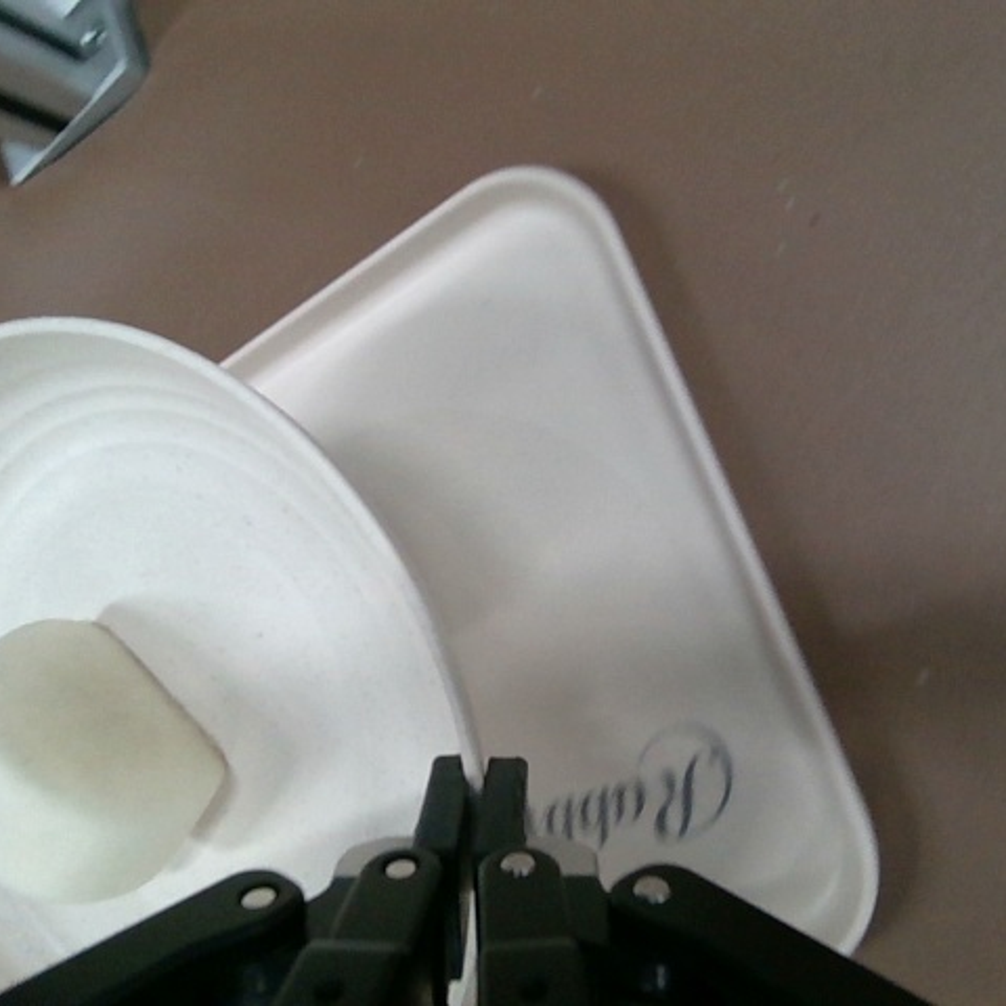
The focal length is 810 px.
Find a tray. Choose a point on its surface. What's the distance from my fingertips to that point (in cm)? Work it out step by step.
Where the fingertips would meet: pixel (479, 801), depth ≈ 16.4 cm
Tray: pixel (483, 376), depth ≈ 24.2 cm
Forward = object depth - fingertip depth = 24.2 - 16.4 = 7.8 cm
Right of the fingertips ≈ -0.4 cm
Down from the fingertips ≈ -9.8 cm
Total distance = √(forward² + right² + down²) = √(7.8² + (-0.4)² + (-9.8)²) = 12.5 cm
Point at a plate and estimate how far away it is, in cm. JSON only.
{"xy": [63, 466], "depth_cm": 18.1}
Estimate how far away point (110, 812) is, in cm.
16.9
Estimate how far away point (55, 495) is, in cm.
18.6
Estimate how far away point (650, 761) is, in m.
0.22
